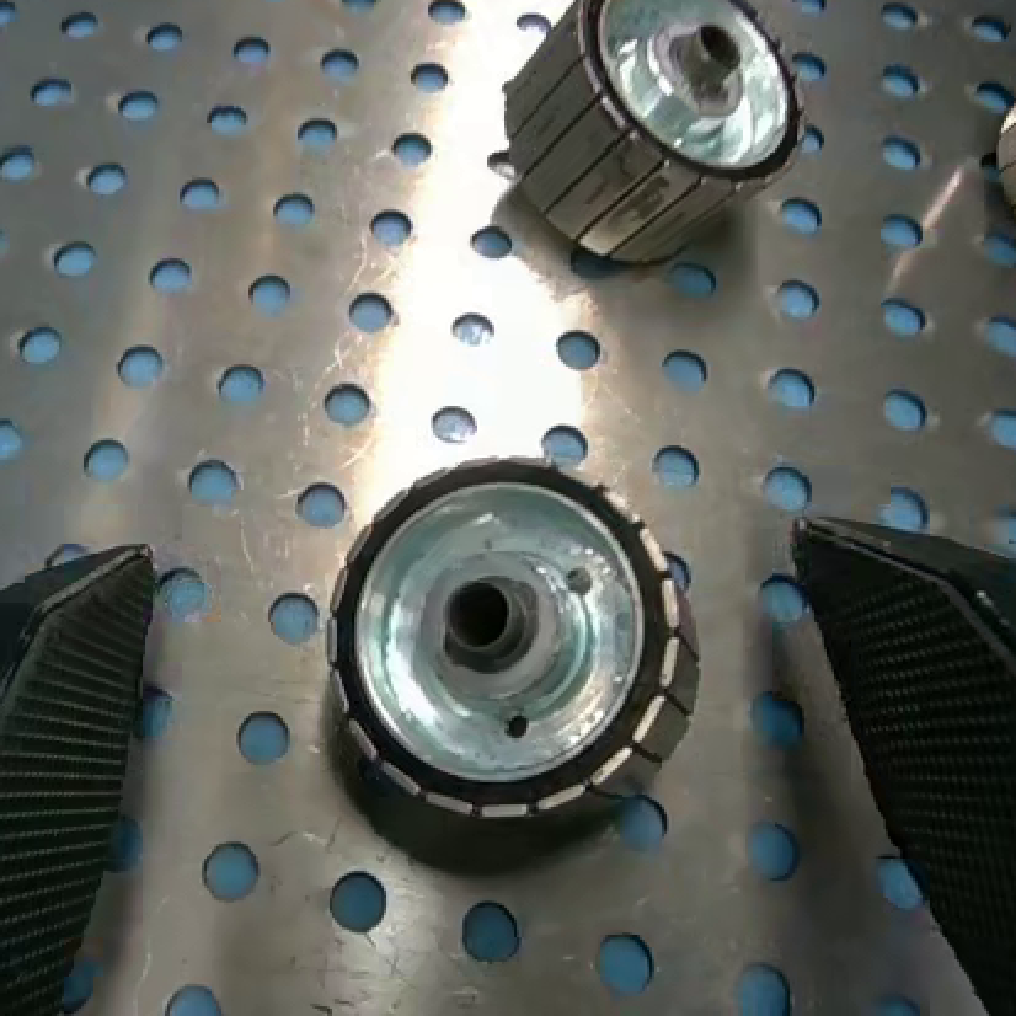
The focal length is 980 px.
gripper opening for the metal roller at pixel <655, 107> ... 1.5 inches
measured depth of the metal roller at pixel <655, 107> ... 4.9 inches
